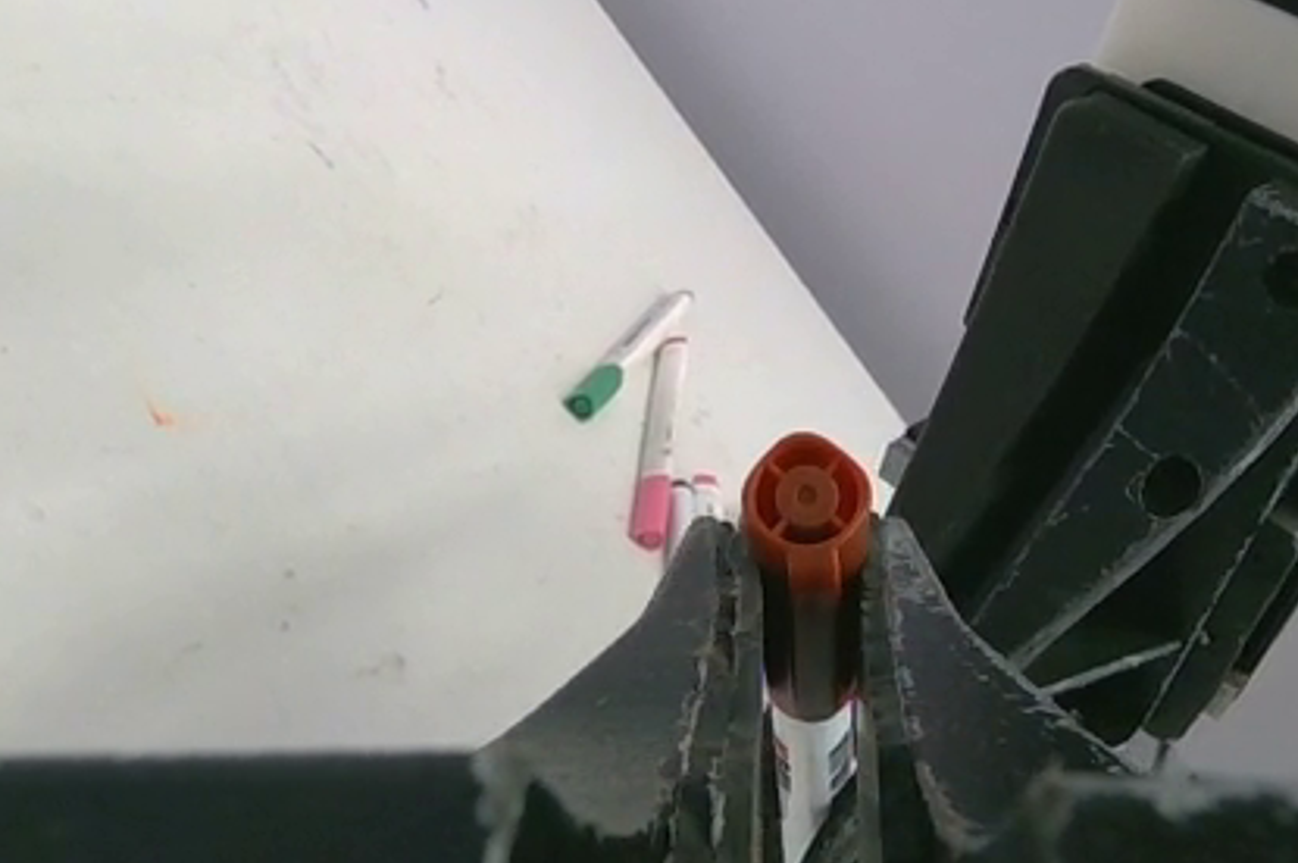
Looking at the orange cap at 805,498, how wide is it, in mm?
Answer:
14 mm.
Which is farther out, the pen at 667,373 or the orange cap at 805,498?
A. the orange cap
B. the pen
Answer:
B
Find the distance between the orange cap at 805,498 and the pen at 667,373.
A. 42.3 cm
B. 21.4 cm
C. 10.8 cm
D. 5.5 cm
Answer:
A
